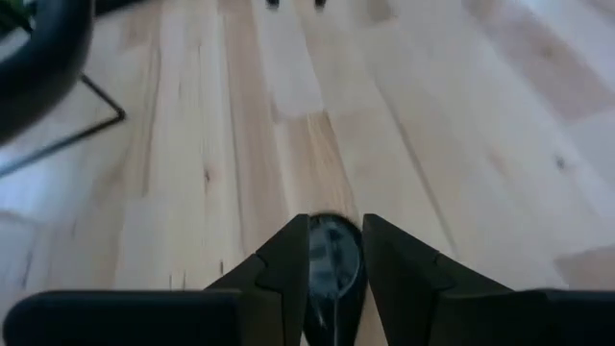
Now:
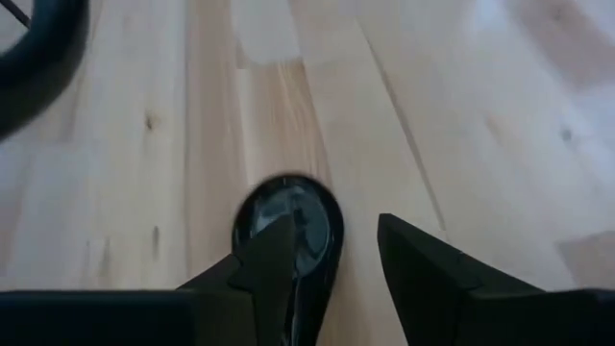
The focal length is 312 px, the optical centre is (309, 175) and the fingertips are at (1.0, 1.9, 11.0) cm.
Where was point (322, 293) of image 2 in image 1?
[357, 313]
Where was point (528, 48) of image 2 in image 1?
[522, 87]
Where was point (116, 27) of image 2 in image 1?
[173, 95]
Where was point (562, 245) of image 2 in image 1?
[560, 260]
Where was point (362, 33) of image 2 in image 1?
[376, 84]
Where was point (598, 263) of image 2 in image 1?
[594, 276]
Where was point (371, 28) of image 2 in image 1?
[384, 79]
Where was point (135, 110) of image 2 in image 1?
[195, 165]
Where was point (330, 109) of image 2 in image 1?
[353, 154]
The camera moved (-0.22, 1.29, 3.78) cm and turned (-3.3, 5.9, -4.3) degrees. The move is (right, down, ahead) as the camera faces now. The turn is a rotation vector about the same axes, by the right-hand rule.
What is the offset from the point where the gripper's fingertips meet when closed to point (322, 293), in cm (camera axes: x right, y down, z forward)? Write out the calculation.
In image 1: (357, 313)
Lens distortion: small
Without the rotation = (357, 313) rotated by (3.3, -5.9, 4.3) degrees = (314, 293)
Parallax in x = 314 - 322 = -8 px, too small to triangulate
Estimated depth ≈ 13.0 cm
Right of the camera = (x - centre x) · depth / focal length = (322 - 309) · 13.0 / 312 = 0.5 cm
Down from the camera = (y - centre y) · depth / focal length = (293 - 175) · 13.0 / 312 = 4.9 cm
Offset = (right, down, depth) - fingertips = (0.5, 4.9, 13.0) - (1.0, 1.9, 11.0) = (-0.5, 3.0, 2.0) cm
Between the fingers? no
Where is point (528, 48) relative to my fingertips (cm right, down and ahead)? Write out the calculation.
In image 1: (522, 87)
Lens distortion: small
Without the rotation = (522, 87) rotated by (3.3, -5.9, 4.3) degrees = (487, 88)
Parallax in x = 487 - 528 = -41 px
Pixels from centre = 487 - 309 = 178 px
Depth = (focal length · move right - pixels from centre · move ahead) / parallax = (312 · (-0.22) - 178 · 3.78) / (-41) = (-68.64 - 672.84) / (-41) = -741.48 / (-41) = 18.1 cm
Right of the camera ≈ 12.9 cm
Down from the camera ≈ -7.5 cm
Offset = (right, down, depth) - fingertips = (12.9, -7.5, 18.1) - (1.0, 1.9, 11.0) = (11.9, -9.4, 7.1) cm
Between the fingers? no
